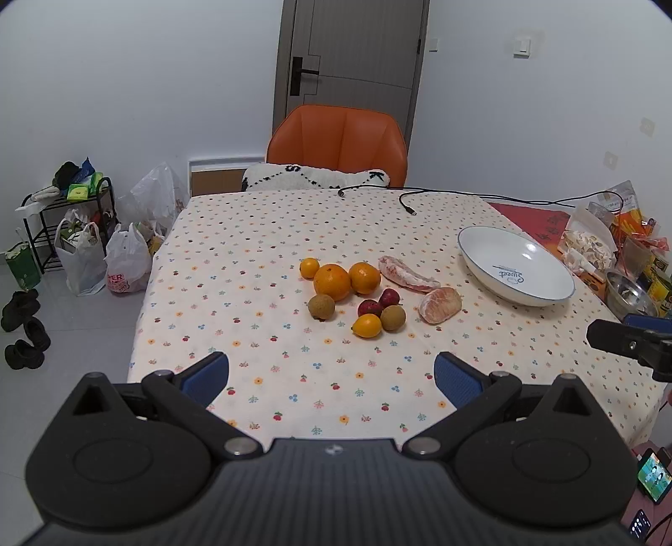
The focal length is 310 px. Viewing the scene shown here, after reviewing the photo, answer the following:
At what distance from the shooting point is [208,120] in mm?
1467

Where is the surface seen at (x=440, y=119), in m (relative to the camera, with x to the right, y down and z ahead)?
(0.595, -0.905, 1.515)

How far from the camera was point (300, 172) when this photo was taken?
37.03 inches

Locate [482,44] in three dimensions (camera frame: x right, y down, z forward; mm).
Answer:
(715, -1146, 1061)

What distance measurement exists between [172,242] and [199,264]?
0.276 feet

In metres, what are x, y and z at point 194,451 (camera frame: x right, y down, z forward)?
(-0.029, 0.036, 0.054)

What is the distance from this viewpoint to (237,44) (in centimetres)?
125.4

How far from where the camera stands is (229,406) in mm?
229

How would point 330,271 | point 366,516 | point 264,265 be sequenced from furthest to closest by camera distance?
point 264,265
point 330,271
point 366,516

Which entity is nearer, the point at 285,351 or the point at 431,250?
the point at 285,351

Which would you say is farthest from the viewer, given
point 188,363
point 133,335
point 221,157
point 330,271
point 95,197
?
point 221,157

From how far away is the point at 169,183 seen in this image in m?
1.388

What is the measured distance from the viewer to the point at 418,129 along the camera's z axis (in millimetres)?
1740

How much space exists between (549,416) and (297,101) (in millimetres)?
1831

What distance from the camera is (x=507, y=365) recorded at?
0.289m

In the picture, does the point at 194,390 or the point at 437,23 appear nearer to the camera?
the point at 194,390

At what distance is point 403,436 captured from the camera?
22.3cm

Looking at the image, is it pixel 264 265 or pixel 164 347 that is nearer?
pixel 164 347

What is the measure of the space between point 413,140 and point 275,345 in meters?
1.893

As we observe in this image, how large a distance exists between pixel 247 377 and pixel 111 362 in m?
1.210

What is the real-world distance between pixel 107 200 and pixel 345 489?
1953 mm

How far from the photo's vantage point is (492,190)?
1257mm

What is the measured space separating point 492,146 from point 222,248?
130.5 centimetres
